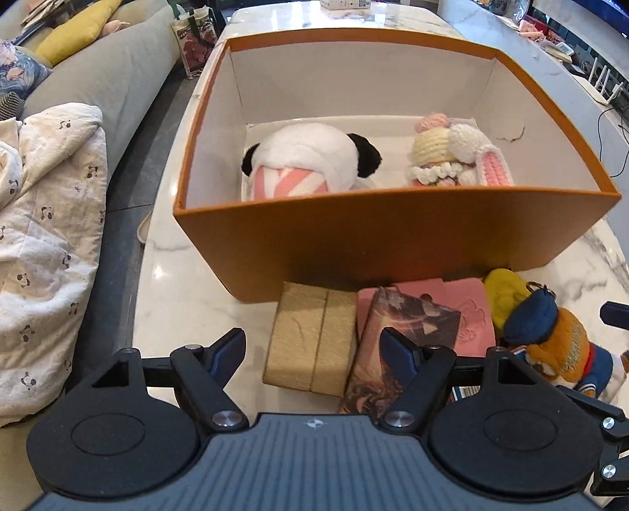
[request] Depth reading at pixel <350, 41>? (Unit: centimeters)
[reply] about 22.2cm
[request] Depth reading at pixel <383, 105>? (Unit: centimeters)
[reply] about 29.4cm
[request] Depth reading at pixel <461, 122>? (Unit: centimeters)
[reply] about 30.1cm
